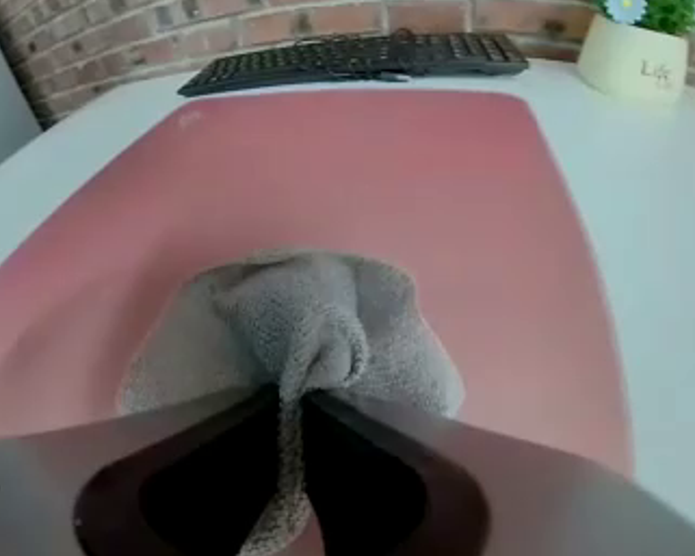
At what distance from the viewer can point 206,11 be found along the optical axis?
15.46 inches

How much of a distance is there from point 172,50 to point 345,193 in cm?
54.5

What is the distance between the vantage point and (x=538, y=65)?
1.112 ft

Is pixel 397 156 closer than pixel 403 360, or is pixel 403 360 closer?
pixel 403 360

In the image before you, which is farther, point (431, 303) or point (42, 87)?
point (42, 87)

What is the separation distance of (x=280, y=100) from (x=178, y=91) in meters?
0.18

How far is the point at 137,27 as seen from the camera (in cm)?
41.8

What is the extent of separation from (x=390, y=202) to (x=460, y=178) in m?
0.05

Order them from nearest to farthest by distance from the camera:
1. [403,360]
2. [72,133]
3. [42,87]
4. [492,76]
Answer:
[403,360] < [492,76] < [72,133] < [42,87]

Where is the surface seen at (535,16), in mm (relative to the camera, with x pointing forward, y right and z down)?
(334, 272, -339)

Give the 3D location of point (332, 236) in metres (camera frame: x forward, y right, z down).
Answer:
(0.177, -0.008, -0.022)

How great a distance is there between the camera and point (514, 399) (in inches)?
4.67

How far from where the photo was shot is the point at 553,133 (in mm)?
230

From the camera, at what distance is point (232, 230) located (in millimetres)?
187

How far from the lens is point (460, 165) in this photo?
0.21m

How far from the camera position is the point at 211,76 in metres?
0.36

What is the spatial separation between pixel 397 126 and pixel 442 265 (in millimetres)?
148

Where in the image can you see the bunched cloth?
[306,310]
